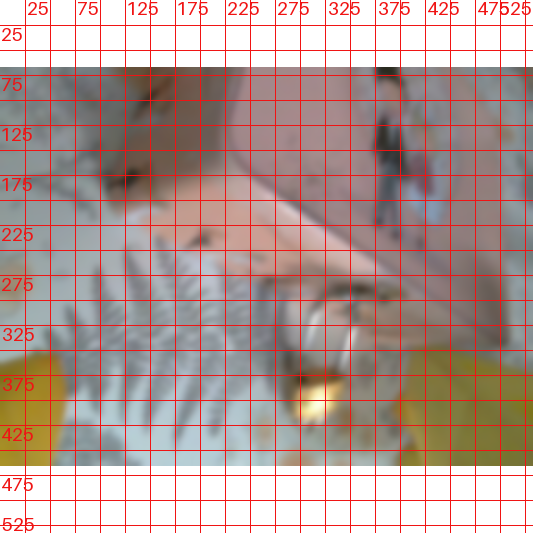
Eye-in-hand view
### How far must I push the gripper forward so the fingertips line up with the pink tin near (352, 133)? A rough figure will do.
About 131 millimetres, forward only.

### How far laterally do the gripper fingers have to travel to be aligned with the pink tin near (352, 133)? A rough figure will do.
I'd say 54 millimetres to the right.

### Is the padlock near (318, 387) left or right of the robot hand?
Right, no doubt.

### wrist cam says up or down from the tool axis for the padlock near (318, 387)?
It's down.

